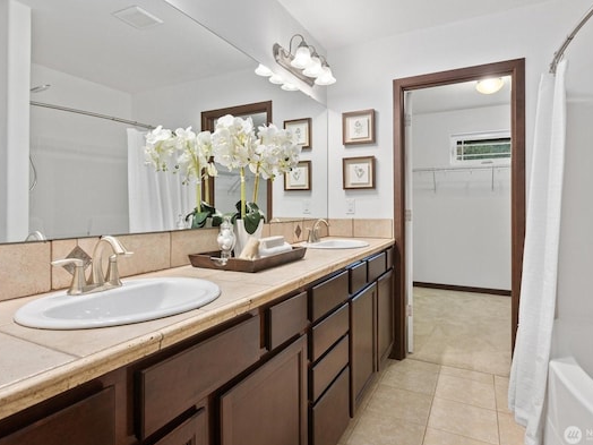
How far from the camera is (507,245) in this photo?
13.6ft

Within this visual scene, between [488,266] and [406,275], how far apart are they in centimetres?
211

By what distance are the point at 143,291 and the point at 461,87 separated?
354cm

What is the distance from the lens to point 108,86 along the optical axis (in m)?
1.19

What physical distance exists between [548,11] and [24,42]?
274cm

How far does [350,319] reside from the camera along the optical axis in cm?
167

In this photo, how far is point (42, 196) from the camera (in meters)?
1.01

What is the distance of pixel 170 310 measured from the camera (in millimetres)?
762

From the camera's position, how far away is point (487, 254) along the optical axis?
4250 mm

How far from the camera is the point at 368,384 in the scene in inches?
77.3

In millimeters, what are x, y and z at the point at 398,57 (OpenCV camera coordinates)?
(750, -1213, 2605)

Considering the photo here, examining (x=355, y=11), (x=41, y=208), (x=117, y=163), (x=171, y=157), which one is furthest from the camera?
(x=355, y=11)

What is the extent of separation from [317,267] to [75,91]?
1.00 m

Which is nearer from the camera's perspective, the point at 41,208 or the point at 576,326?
the point at 41,208

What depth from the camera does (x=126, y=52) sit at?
4.15 feet

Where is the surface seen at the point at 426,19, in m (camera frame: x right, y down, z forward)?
(0.88, -1.37, 2.40)

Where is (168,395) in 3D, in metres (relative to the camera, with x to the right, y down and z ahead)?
(-0.25, 0.33, 0.69)

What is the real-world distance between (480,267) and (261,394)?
4.00 metres

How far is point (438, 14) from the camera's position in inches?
91.8

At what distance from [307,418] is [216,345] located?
0.67 metres

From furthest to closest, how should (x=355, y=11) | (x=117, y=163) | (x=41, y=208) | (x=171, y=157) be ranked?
(x=355, y=11), (x=171, y=157), (x=117, y=163), (x=41, y=208)

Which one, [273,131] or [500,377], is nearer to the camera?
[273,131]

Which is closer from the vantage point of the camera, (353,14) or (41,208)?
(41,208)
